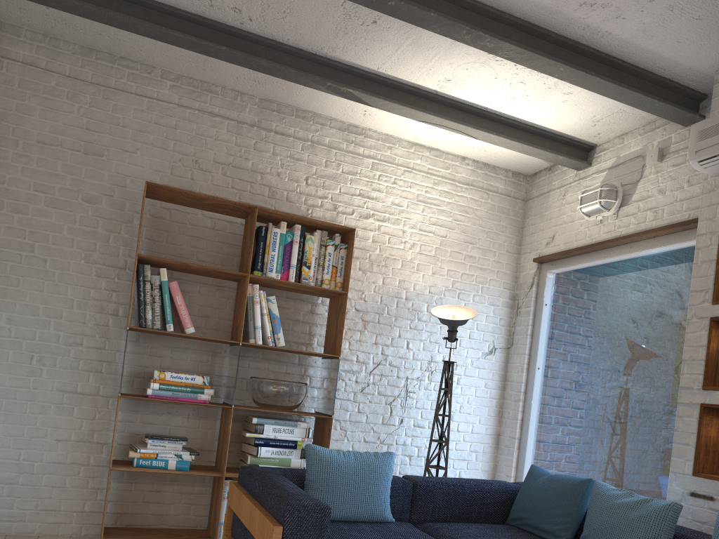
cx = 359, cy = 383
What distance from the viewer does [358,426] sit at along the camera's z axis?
453 cm

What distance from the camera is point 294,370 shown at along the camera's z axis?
433 cm

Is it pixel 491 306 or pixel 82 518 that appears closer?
pixel 82 518

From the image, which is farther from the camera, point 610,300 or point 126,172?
point 610,300

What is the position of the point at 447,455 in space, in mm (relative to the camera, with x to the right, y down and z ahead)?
(623, 506, 4328)

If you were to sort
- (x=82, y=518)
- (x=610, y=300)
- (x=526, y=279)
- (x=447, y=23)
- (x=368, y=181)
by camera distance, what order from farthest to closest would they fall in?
(x=526, y=279)
(x=368, y=181)
(x=610, y=300)
(x=82, y=518)
(x=447, y=23)

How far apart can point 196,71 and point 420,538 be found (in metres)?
3.23

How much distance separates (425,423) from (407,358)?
0.52 meters

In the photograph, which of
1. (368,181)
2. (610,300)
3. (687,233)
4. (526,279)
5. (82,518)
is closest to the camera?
(687,233)

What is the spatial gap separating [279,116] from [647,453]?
10.8 ft

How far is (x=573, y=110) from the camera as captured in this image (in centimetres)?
387

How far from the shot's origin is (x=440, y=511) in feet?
11.9

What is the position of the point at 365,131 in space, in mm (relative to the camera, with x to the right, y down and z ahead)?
(44, -1843, 4475)

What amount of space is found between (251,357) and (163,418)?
70 cm

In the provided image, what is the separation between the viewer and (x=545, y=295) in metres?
4.72

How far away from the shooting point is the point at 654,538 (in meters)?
2.83

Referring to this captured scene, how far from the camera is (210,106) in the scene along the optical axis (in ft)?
13.3

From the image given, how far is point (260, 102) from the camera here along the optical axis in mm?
4183

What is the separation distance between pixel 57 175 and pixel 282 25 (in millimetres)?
1631

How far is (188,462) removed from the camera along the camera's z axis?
3.73 m

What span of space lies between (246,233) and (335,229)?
1.93ft

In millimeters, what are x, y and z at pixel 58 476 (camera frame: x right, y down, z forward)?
(-1866, 575, 3797)

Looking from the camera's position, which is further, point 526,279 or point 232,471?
point 526,279
